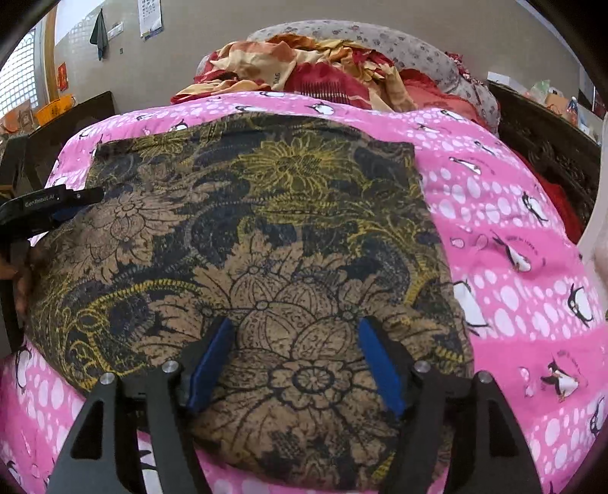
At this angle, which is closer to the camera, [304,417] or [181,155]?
[304,417]

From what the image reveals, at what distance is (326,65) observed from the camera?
1.706 ft

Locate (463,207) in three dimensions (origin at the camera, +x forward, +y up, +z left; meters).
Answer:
(0.198, 0.056, -0.182)

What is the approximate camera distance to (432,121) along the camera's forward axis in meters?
0.330

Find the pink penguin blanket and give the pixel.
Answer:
[524, 236]

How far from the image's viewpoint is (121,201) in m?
0.178

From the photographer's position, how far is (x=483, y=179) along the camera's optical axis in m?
0.197

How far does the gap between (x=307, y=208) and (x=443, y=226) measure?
0.411ft

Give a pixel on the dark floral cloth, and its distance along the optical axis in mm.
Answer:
(244,236), 153 mm

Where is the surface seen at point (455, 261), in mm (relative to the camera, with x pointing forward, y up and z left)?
(156, -1, -129)

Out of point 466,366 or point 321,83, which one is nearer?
point 466,366

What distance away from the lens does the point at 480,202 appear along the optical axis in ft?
0.634

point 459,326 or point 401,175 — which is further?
point 401,175

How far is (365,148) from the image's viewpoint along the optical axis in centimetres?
19.9

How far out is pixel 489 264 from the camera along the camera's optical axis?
0.152 metres

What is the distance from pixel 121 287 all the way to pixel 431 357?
0.605ft

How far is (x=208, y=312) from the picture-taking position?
12.2 centimetres

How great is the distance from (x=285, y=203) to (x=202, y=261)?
7.4cm

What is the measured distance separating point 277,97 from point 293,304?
40.9cm
